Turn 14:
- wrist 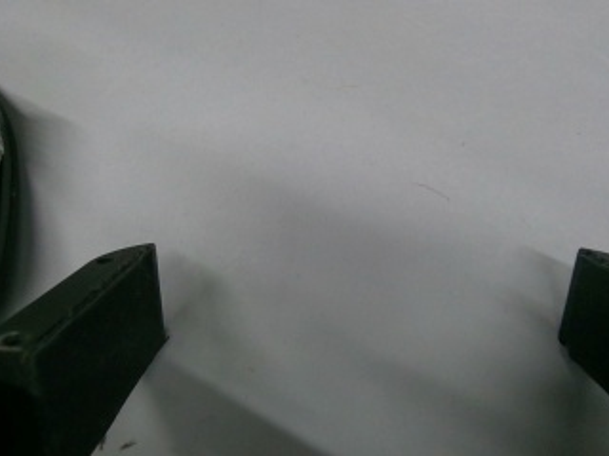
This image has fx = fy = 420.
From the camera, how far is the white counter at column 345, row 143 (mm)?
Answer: 125 mm
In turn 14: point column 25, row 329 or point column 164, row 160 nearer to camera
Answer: point column 25, row 329
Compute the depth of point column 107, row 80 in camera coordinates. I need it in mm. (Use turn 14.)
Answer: 139 mm
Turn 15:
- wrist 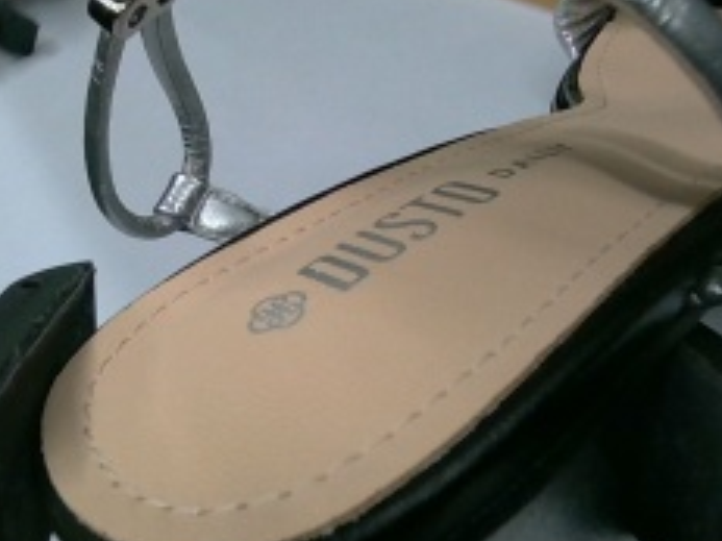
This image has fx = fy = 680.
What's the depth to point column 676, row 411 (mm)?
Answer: 78 mm
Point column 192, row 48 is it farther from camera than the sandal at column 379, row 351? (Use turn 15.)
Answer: yep
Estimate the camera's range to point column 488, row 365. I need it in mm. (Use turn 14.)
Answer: 97 mm
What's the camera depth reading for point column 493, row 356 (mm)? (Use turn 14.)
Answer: 98 mm
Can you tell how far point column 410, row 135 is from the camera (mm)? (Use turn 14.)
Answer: 126 mm
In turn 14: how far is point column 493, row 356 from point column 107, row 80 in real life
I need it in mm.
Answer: 143 mm
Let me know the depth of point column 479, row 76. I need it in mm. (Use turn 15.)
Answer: 247 mm
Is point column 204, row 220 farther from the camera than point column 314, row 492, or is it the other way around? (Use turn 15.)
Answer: point column 204, row 220
